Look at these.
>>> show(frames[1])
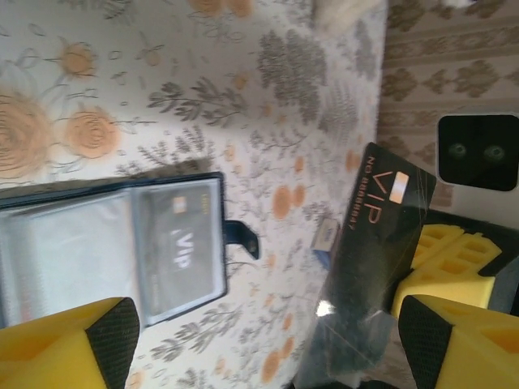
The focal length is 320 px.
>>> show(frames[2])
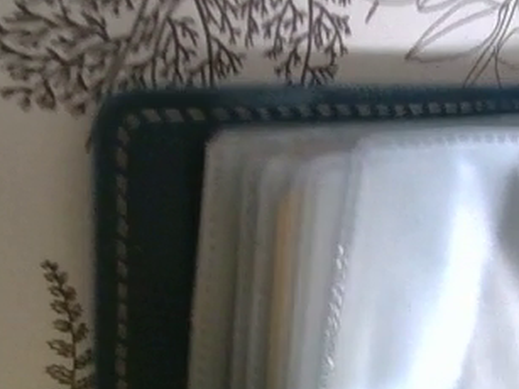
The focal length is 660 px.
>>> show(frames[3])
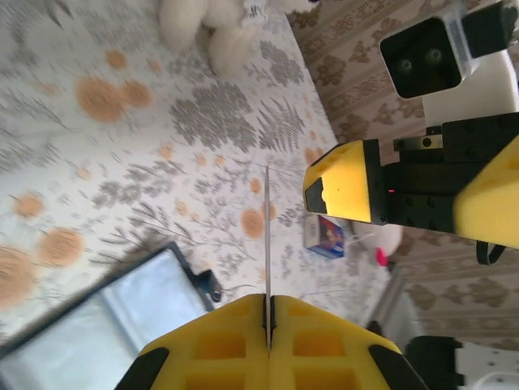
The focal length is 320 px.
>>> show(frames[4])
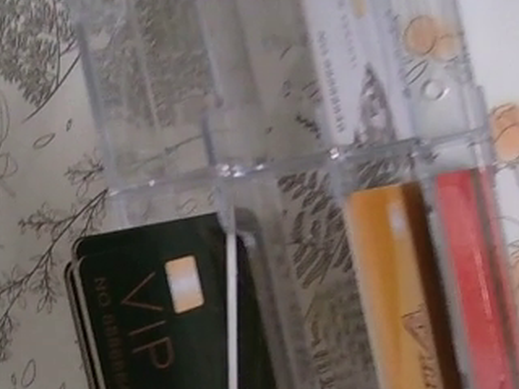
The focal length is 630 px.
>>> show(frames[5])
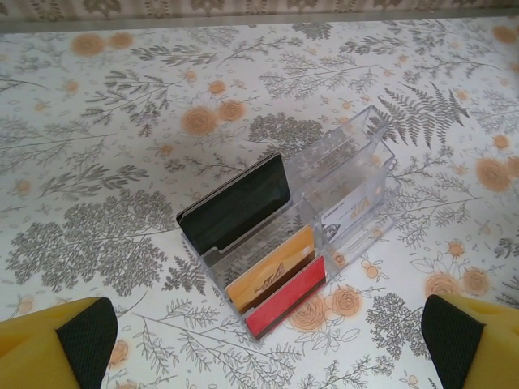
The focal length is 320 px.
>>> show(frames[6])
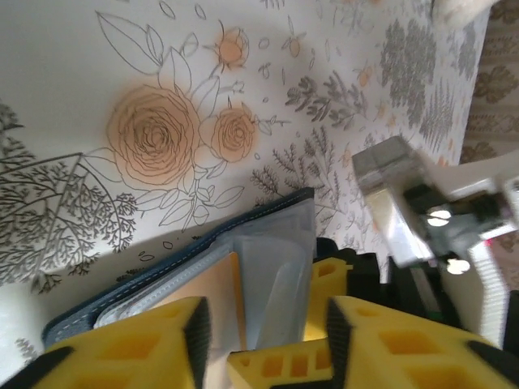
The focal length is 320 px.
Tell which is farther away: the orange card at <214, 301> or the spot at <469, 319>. the orange card at <214, 301>
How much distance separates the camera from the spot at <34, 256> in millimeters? 101 mm
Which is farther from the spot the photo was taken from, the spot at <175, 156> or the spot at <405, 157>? the spot at <175, 156>
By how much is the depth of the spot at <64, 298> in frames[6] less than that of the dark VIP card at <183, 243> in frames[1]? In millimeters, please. 114 mm
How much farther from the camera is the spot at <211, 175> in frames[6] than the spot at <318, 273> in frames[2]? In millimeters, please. 60 mm
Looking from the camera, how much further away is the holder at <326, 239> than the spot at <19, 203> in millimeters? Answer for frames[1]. 290 mm
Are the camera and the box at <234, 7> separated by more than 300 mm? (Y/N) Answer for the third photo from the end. N
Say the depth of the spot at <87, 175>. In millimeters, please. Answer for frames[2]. 84 mm
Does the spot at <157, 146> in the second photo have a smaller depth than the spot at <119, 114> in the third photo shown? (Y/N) Y
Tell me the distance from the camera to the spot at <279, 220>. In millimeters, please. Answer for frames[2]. 86 mm
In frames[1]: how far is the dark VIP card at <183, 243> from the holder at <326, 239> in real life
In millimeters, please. 262 mm
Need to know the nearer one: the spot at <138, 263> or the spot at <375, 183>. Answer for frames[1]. the spot at <375, 183>
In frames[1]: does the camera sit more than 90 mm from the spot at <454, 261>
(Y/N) Y
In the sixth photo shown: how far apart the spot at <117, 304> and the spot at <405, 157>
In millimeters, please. 117 mm
